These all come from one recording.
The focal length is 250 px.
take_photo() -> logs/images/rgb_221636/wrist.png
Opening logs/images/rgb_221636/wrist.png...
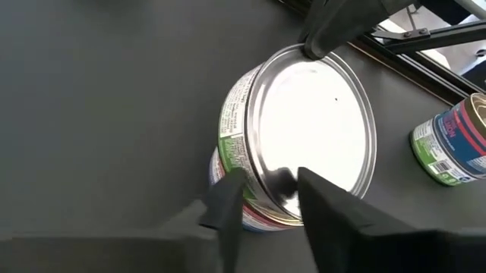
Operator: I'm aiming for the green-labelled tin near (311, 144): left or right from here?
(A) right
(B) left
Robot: A
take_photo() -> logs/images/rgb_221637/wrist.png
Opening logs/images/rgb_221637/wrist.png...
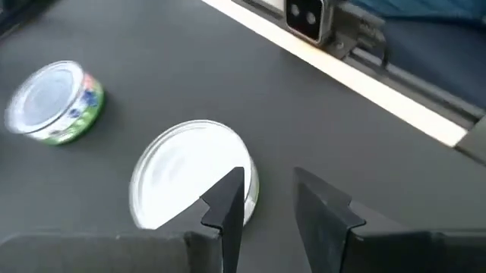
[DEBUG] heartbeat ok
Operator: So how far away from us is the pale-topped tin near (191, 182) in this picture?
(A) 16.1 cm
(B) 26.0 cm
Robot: A
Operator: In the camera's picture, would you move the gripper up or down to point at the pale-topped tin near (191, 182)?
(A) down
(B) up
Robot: A
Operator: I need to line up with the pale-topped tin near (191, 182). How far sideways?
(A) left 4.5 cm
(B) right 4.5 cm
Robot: A
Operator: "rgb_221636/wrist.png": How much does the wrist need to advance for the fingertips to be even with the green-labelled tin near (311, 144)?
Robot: 1.6 cm
